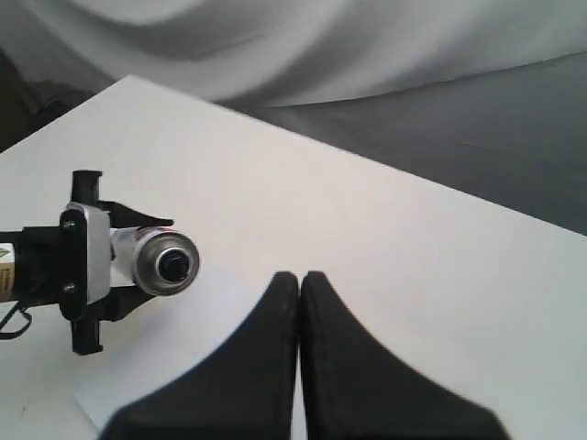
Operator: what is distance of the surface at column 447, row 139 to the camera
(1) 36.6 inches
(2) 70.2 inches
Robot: (1)
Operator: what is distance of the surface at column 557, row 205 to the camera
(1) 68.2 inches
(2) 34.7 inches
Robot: (2)
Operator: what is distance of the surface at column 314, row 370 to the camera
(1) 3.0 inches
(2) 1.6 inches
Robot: (1)
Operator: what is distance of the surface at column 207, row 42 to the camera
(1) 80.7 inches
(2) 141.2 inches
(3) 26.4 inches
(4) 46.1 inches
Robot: (4)
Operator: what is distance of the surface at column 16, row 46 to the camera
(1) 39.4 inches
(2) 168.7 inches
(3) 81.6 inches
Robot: (3)
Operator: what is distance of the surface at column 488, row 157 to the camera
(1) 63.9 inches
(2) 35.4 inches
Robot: (2)
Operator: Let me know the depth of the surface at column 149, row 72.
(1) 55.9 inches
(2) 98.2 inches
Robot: (1)
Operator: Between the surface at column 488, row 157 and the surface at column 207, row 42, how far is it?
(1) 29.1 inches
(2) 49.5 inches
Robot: (1)
